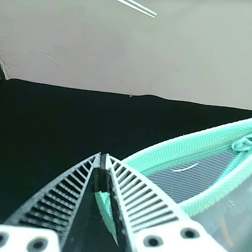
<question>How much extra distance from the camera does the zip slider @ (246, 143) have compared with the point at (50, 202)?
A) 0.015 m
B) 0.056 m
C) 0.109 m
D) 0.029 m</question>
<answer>C</answer>
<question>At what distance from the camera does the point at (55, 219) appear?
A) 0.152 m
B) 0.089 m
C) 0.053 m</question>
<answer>B</answer>
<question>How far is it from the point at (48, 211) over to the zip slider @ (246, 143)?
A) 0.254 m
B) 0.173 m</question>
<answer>B</answer>
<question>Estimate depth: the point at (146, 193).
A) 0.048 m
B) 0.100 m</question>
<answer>B</answer>
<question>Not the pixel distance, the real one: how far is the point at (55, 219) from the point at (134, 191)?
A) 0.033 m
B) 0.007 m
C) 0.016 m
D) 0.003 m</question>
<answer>A</answer>
